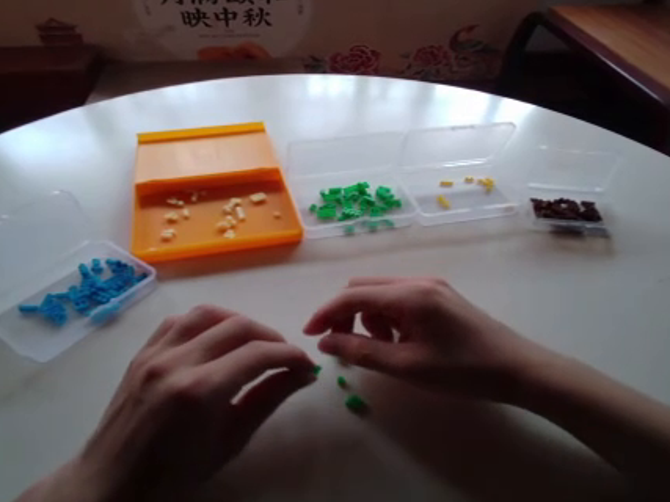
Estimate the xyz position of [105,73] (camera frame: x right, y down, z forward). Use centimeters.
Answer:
(-81.2, -82.5, 164.4)

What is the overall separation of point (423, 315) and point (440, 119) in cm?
253.8

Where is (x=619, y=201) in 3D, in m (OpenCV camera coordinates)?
(0.245, -0.057, 0.429)

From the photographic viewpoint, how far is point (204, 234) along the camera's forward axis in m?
0.401

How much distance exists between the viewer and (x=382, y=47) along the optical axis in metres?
1.771

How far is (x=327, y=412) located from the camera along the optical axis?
0.313 metres

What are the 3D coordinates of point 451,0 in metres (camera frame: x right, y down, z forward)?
(0.417, -1.176, 1.601)

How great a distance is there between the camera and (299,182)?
0.448 m

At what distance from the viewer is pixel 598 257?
1.325 feet

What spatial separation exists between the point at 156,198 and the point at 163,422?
0.254m

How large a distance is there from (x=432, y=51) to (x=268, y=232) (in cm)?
182.6

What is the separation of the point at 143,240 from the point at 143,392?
7.45 inches

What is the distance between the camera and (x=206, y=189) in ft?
1.414

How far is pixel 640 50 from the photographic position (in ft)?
4.362

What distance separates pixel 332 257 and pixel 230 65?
65.83 inches

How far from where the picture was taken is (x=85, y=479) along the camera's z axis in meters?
0.244

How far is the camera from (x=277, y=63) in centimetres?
176.9
